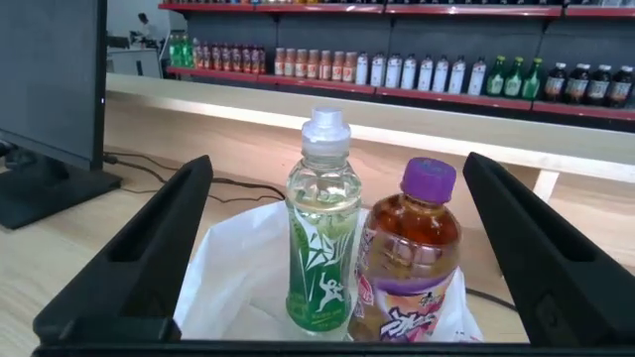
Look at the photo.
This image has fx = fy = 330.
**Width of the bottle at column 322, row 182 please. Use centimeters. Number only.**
5

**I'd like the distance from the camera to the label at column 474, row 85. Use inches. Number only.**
65

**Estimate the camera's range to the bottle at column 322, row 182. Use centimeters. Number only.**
23

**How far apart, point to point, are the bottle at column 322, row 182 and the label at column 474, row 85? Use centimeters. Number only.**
171

